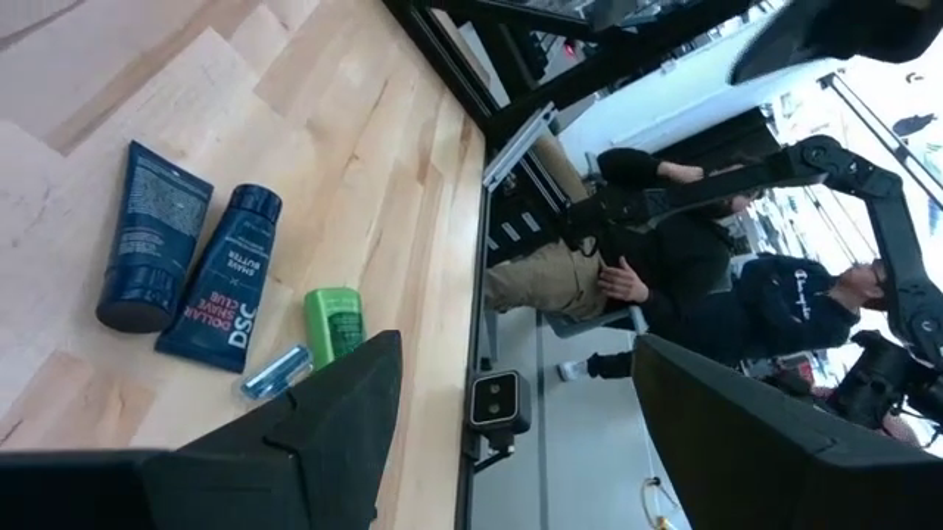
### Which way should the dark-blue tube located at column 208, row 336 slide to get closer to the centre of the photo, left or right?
right

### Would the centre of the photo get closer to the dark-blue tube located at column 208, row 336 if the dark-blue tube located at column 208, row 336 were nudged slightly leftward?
no

